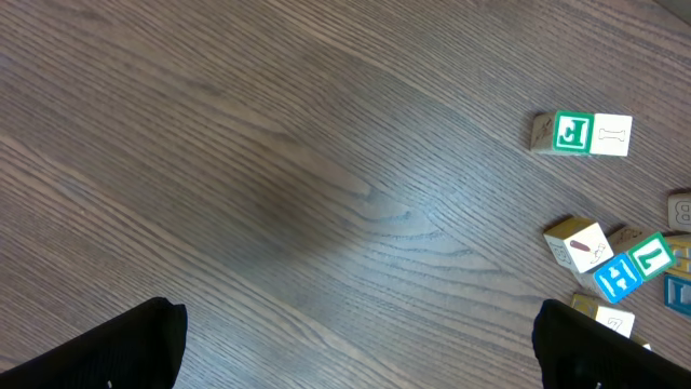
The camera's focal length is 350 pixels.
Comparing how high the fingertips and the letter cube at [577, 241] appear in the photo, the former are lower.
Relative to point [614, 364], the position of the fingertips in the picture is higher.
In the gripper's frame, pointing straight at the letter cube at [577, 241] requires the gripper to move down.
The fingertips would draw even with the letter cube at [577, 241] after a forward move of 15.7 centimeters.
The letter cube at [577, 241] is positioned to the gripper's right.
